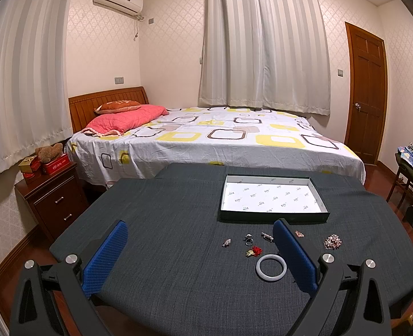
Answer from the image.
please estimate depth for the dark cloth-covered table at [158, 216]
A) 28.1 inches B) 19.3 inches C) 13.2 inches
B)
How far from the dark cloth-covered table at [158, 216] is the red-and-gold charm at [255, 251]?
A) 4.7 inches B) 7.3 inches C) 11.3 inches D) 3.0 inches
C)
Looking at this photo, would you say point [67, 100] is nearer to the camera than the red-and-gold charm at [255, 251]?
A) Yes B) No
B)
Estimate the real-world distance between point [65, 253] and point [271, 180].
A) 16.5 inches B) 5.6 inches C) 28.3 inches D) 9.6 inches
C)
Depth estimate for point [336, 95], please.
A) 114.1 inches B) 66.1 inches
B)
